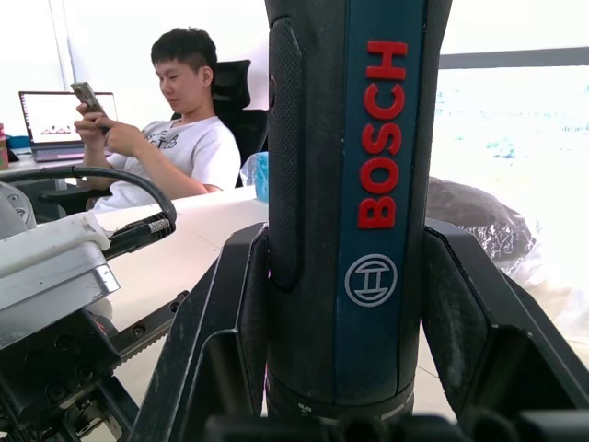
<question>Work out how far pixel 315,151 is from the camera's viewpoint.
a. 1.4 centimeters
b. 6.9 centimeters
c. 15.1 centimeters
d. 3.2 centimeters</question>
<answer>b</answer>
<question>At what distance from the camera does pixel 350,332 appear?
a. 7.7 centimeters
b. 15.1 centimeters
c. 3.9 centimeters
d. 29.9 centimeters</question>
<answer>a</answer>
<question>Let me know the depth of pixel 408,330.
a. 8.1 centimeters
b. 14.6 centimeters</question>
<answer>a</answer>
<question>Tell me which of pixel 329,25 and pixel 127,346 is more distant from the lens.
a. pixel 127,346
b. pixel 329,25</question>
<answer>a</answer>
<question>How far away does pixel 323,129 sit from the point where this was shot?
a. 3.4 centimeters
b. 1.7 centimeters
c. 6.8 centimeters</question>
<answer>c</answer>
<question>Does the gap between the lens and pixel 294,136 exceed 10 centimeters?
a. Yes
b. No</question>
<answer>b</answer>
